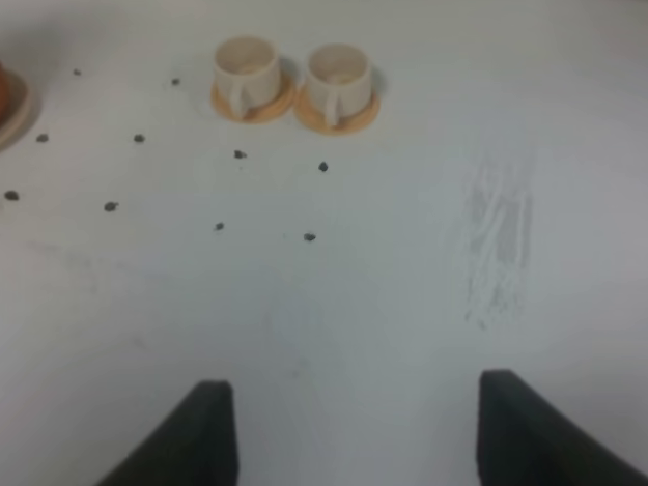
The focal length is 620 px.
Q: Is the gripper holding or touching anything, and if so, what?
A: The gripper does not appear to be holding or touching anything.
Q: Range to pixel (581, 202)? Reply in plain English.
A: 0.485 meters from the camera.
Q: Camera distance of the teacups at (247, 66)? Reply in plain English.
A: I'd estimate 0.549 meters.
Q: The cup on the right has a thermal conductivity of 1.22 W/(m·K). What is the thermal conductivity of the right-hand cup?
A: The right-hand cup has a thermal conductivity of 1.22 W/(m·K).
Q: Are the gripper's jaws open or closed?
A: They are open.
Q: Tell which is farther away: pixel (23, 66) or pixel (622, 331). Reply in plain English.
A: Pixel (23, 66) is further.
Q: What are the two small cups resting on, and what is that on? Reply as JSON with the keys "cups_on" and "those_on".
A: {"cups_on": "round tan coasters or saucers", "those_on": "white surface"}
